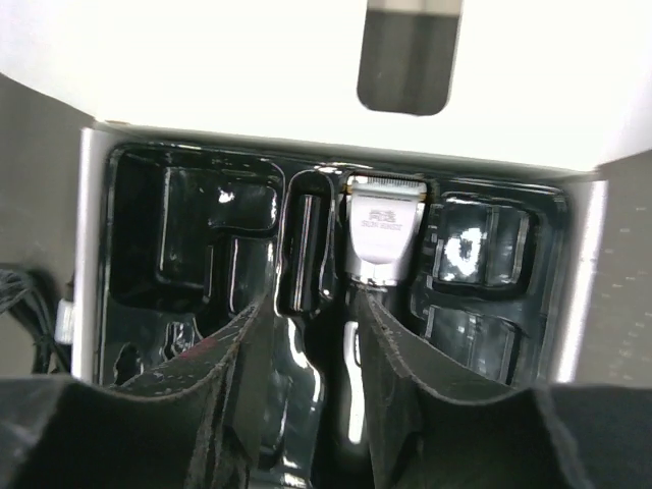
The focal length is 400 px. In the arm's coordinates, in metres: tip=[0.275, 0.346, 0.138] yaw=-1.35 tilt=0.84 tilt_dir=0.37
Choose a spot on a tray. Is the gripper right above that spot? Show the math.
Tray: pixel (183, 235)
Going straight down, the gripper lands at: (339, 278)
Error right in the image ≈ -0.112 m
Error up in the image ≈ 0.022 m
Image right, in the arm's axes = (cos(yaw), sin(yaw)) = (cos(-1.35), sin(-1.35)) = (0.219, -0.976)
Image up, in the arm's axes = (-sin(yaw), cos(yaw)) = (0.976, 0.219)
Move = error right × image right + error up × image up = -0.112 × (0.219, -0.976) + 0.022 × (0.976, 0.219) = (-0.003, 0.114) m
Goal = tip + move = (0.275, 0.346) + (-0.003, 0.114) = (0.272, 0.460) m
Length of the move = √((-0.003)² + 0.114²) = 0.114 m
Lined up (within 0.02 m)? 0.114 ≥ 0.02, so no
